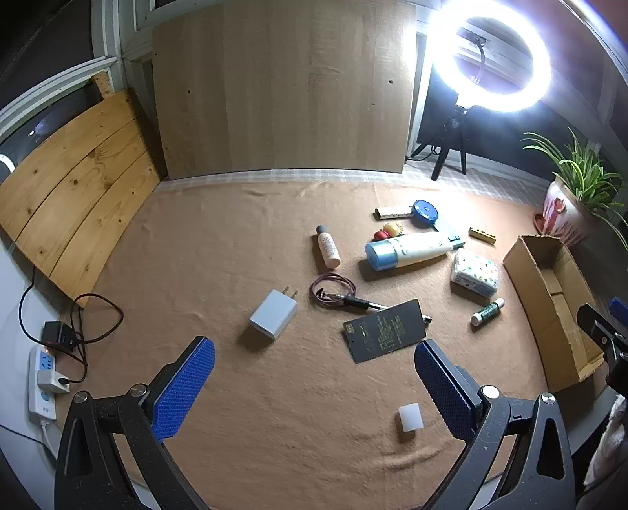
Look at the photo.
What distance is there between the white cube at (410, 418) and the tissue pack at (475, 272) (cm)? Roughly is fine. Don't use digits.
Twenty-two centimetres
How far into the scene is the white charger plug at (274, 313), counting from the camera (cm)? Roughly is fine. Don't use digits.
Twenty-six centimetres
Am I right that the white cube at (410, 418) is closer to the camera than the sunscreen bottle at (408, 250), or not? Write 1 for yes and 0 for no.
1
Determine the distance from the small pink bottle at (328, 247) to the white charger plug at (274, 313). Report lengths in cm. Roughly is fine. Don't use digits.
Twelve centimetres
Depth estimate for the green lip balm at (488, 311), please. Report lengths in cm. Roughly is fine. Don't use digits.
Twenty-seven centimetres
